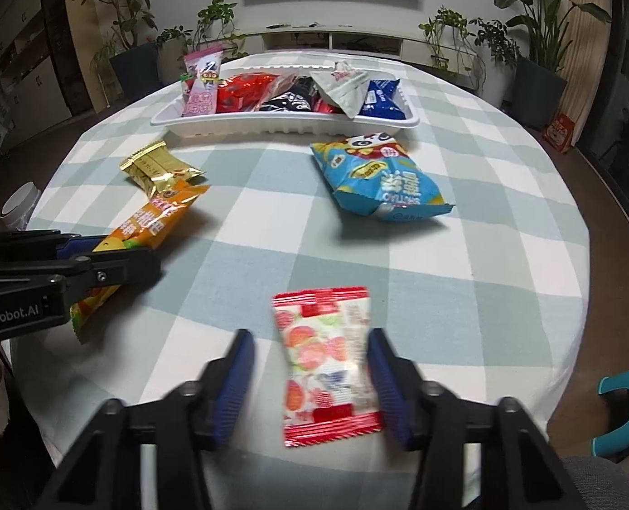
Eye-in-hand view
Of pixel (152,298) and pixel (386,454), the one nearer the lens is pixel (386,454).
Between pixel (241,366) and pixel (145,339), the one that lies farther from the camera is pixel (145,339).
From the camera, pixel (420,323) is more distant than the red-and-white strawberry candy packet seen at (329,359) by 2 centimetres.
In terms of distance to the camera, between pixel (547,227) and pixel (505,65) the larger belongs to pixel (505,65).
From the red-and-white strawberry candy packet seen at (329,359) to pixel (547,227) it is 21 centimetres.
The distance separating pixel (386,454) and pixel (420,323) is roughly 7 centimetres.
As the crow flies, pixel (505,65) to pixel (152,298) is 227 centimetres.
